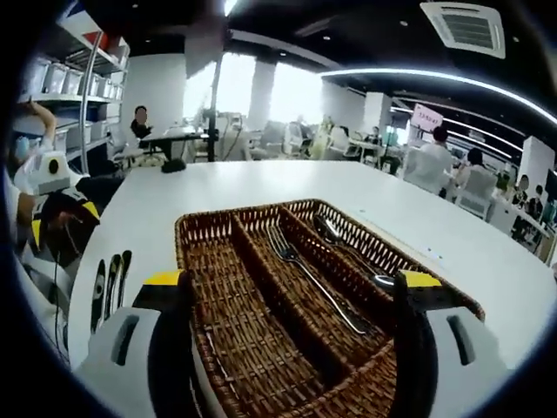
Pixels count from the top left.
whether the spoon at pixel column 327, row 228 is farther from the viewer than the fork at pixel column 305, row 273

yep

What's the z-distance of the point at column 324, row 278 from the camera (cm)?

around 21.3cm

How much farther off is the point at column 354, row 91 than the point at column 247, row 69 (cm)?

around 145.6cm

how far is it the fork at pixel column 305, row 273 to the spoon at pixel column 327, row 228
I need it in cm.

around 9.4cm

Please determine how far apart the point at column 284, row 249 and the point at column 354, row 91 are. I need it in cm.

around 635.7cm

